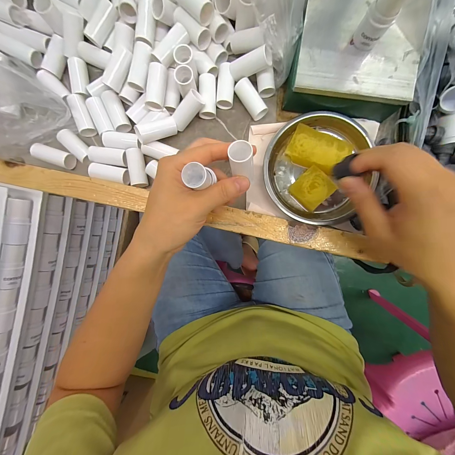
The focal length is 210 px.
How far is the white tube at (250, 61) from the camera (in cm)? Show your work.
Opposite edges: (230, 72), (270, 52)
True size: about 5.1 cm
Size in pixels = sqrt((270 - 230)^2 + (72 - 52)^2) = 45 px
Depth = focal length * true size / size in pixels = 210 * 5.1 / 45 = 23.8 cm
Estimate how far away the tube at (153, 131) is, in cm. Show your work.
Opposite edges: (137, 135), (176, 124)
True size: about 4.9 cm
Size in pixels = sqrt((176 - 137)^2 + (135 - 124)^2) = 41 px
Depth = focal length * true size / size in pixels = 210 * 4.9 / 41 = 25.1 cm
